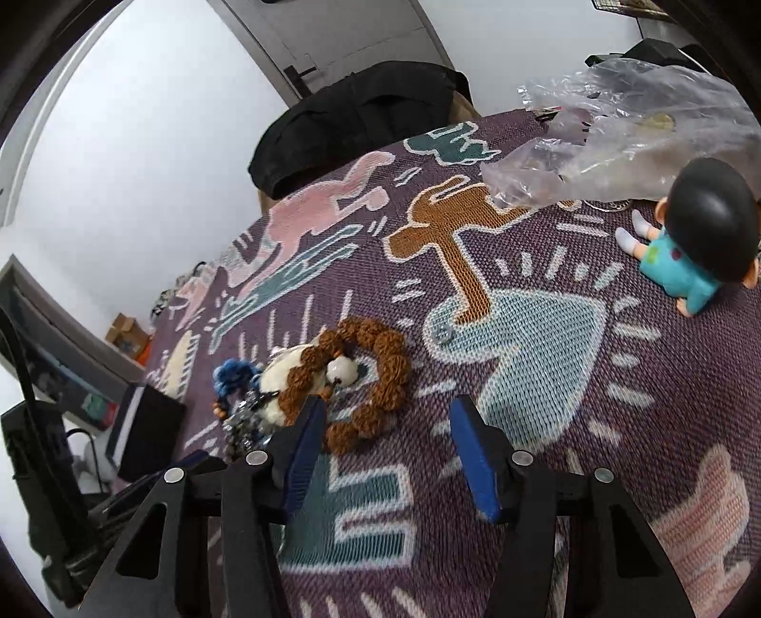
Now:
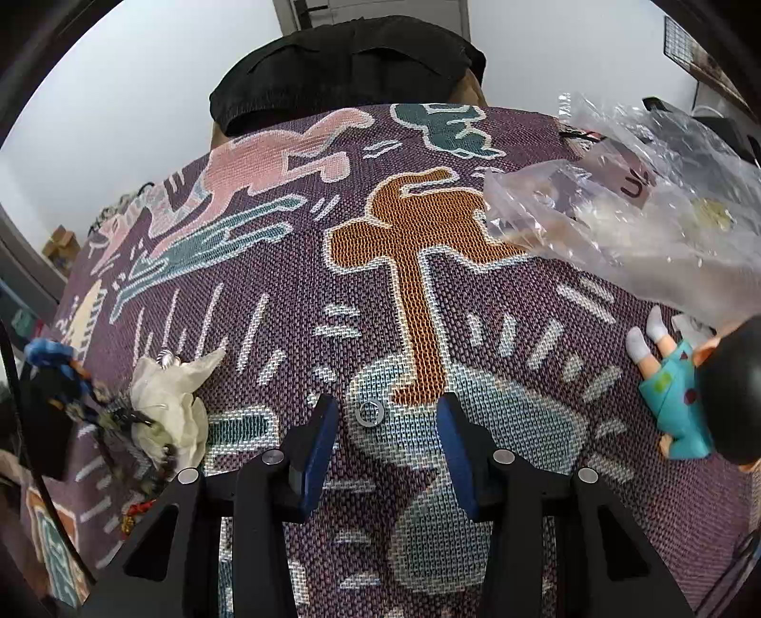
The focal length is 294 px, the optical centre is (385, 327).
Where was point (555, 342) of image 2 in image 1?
[563, 259]
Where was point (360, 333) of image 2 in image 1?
[424, 292]
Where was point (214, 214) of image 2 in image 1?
[289, 255]
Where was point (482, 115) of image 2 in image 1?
[474, 127]
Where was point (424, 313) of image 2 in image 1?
[465, 267]
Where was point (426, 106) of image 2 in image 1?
[430, 133]
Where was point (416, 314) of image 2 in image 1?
[460, 269]
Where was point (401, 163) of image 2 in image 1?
[424, 181]
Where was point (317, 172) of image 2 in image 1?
[364, 206]
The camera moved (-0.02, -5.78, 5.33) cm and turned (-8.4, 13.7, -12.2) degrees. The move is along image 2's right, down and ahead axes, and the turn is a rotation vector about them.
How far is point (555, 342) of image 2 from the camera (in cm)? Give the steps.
In image 1: (563, 259)
Lens distortion: too large to triangulate
Estimated depth ≈ 13.4 cm
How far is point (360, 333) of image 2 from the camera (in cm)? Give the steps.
In image 1: (424, 292)
Lens distortion: small
Without the rotation = (424, 292) rotated by (8.4, -13.7, 12.2) degrees = (365, 249)
Shift in y = 249 − 333 = -84 px
Pixels from centre = 249 − 327 = -78 px
Depth = (focal length × move down − pixels from centre × move ahead) ÷ shift = (294 × (-5.78) − (-78) × 5.33) ÷ (-84) = (-1699.32 − (-415.74)) ÷ (-84) = -1283.58 ÷ (-84) = 15.3 cm
